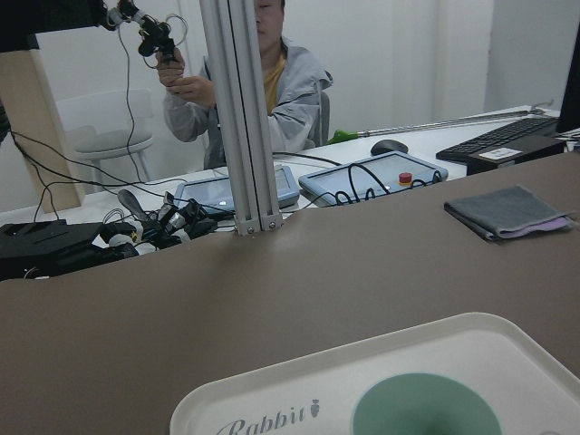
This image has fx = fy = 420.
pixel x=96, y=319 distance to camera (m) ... 0.476
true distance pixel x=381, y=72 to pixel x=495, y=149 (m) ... 1.830
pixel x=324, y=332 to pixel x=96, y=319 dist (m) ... 0.261
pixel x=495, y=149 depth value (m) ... 0.965
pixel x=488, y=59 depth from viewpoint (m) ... 2.085
